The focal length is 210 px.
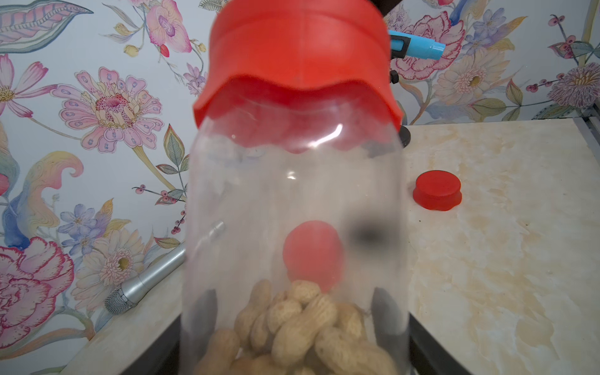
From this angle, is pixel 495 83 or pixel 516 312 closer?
pixel 516 312

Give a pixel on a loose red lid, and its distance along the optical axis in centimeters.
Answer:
(437, 191), 36.0 centimeters

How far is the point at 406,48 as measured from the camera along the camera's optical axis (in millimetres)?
403

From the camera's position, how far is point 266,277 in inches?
3.19

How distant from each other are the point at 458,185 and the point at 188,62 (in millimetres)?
597

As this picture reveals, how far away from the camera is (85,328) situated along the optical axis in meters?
0.38

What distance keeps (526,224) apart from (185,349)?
1.422 ft

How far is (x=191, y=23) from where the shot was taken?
0.47 meters

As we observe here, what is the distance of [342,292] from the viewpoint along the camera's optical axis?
72mm

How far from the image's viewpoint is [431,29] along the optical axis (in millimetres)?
491

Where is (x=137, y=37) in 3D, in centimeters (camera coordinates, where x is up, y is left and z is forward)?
(27.0, 31.4, 39.4)

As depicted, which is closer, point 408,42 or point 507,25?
point 408,42

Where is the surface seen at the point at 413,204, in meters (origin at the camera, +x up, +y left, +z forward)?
(-0.028, -0.207, 0.392)

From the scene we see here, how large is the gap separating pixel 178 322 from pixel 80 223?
1.434ft

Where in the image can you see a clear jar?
(291, 194)

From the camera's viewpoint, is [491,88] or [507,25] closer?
[507,25]

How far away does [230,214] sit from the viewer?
11.8 cm

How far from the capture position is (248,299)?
77mm

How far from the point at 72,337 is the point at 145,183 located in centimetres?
26.9
